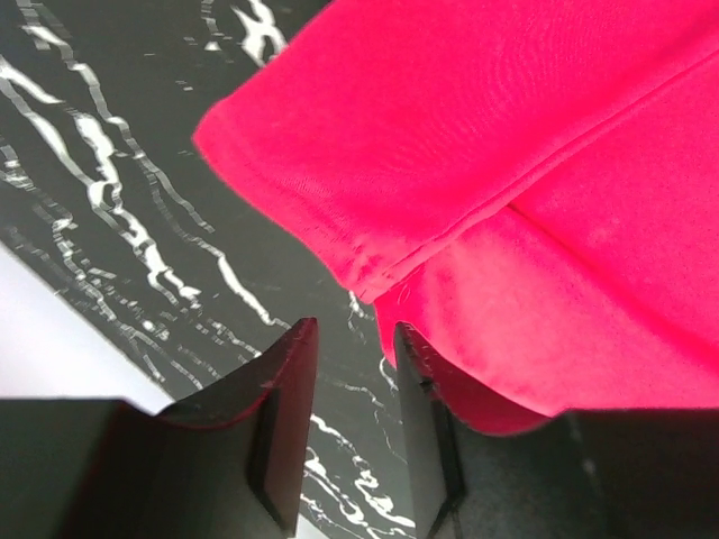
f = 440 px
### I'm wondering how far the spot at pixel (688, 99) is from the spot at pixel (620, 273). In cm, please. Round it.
7 cm.

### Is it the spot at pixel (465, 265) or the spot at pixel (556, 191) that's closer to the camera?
The spot at pixel (556, 191).

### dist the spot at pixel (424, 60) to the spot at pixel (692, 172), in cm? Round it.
10 cm.

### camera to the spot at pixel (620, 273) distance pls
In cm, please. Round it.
17 cm.

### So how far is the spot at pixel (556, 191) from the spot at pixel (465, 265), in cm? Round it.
5 cm.

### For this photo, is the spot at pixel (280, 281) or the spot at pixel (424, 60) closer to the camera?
The spot at pixel (424, 60).

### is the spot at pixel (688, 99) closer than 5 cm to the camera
No.

